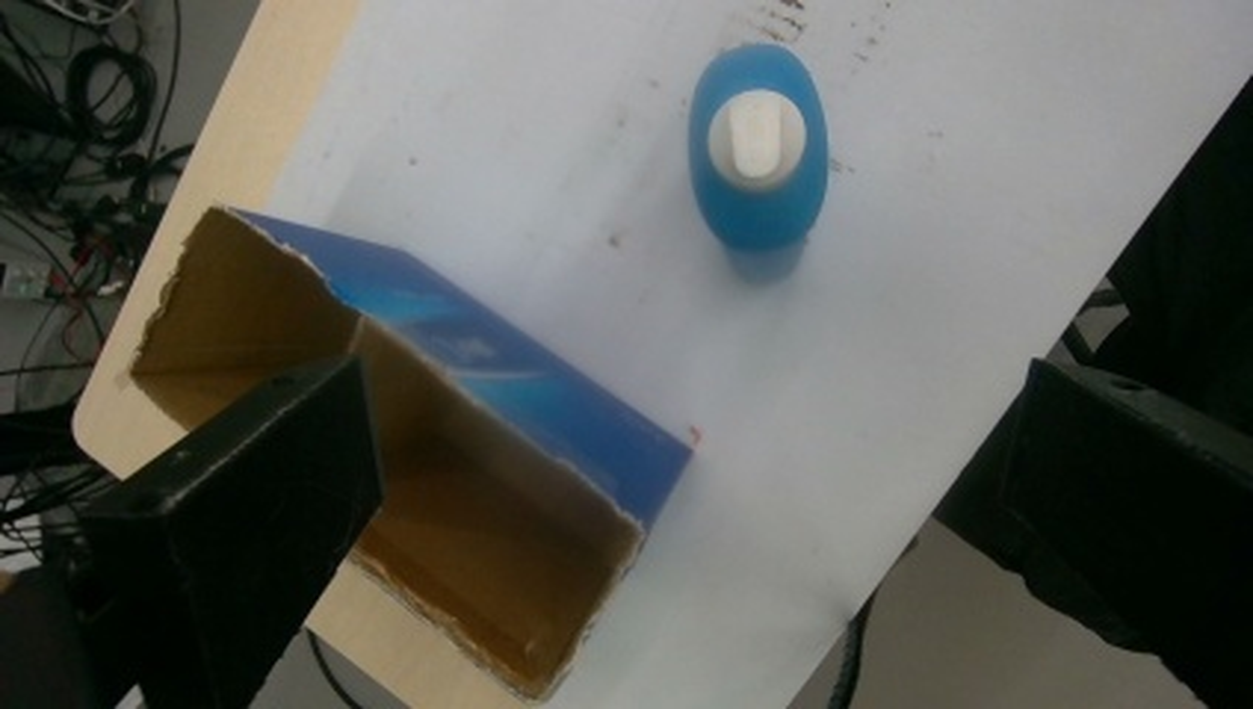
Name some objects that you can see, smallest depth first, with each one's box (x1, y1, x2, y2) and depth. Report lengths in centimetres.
1. blue pump bottle: [689, 44, 827, 281]; 20.9 cm
2. blue cardboard box: [130, 207, 692, 700]; 43.3 cm

